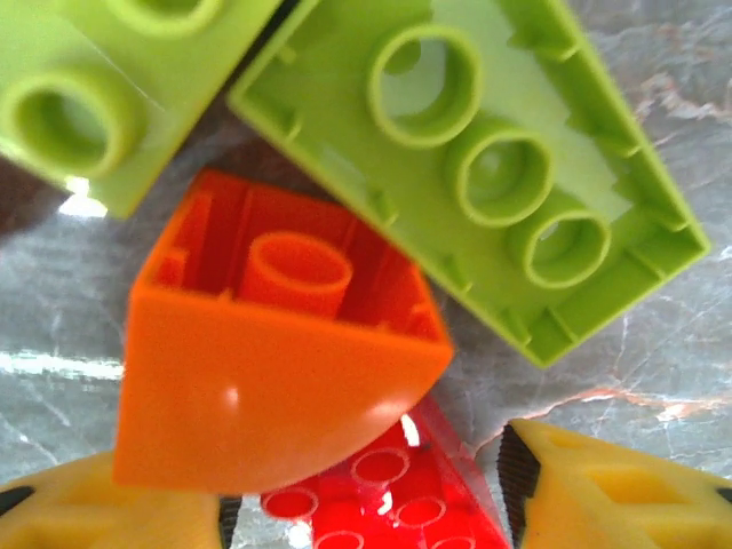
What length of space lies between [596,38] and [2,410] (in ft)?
0.387

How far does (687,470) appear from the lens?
0.224ft

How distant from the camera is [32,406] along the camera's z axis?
0.274 ft

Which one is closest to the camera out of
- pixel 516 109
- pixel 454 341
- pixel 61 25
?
pixel 61 25

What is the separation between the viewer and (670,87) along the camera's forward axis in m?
0.067

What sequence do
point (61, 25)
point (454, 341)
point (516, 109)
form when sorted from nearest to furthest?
point (61, 25), point (516, 109), point (454, 341)

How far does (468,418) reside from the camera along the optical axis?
10.2 cm

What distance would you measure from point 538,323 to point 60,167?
2.78 inches

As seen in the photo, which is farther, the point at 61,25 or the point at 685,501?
the point at 685,501

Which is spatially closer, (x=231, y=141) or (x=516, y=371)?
(x=231, y=141)

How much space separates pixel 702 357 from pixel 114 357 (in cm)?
12.4

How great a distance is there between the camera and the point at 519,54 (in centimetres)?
5.5

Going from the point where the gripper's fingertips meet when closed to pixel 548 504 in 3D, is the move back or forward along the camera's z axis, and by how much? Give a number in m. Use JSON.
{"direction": "back", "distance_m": 0.023}

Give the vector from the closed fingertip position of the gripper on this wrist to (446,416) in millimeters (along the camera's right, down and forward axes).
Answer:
(17, -3, 6)

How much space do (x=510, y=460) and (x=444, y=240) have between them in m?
0.050

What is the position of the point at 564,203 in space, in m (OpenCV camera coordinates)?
(0.027, -0.010, 0.063)

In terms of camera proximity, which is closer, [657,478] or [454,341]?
[657,478]

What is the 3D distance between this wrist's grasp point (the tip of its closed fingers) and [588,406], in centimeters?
5.3

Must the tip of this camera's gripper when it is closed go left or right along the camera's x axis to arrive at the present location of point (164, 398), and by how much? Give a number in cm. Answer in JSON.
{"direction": "left", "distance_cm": 2.1}

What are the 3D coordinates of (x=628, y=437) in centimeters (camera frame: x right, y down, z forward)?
(6.7, 4.3, 11.5)

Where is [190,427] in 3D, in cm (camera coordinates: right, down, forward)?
(-1.9, 1.6, 4.6)

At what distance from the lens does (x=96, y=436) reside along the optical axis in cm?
9.0

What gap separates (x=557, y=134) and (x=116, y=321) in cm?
7.6

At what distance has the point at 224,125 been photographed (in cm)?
6.1

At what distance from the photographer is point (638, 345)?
9.7 cm

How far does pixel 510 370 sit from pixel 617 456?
2.7 centimetres

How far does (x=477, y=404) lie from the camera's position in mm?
100
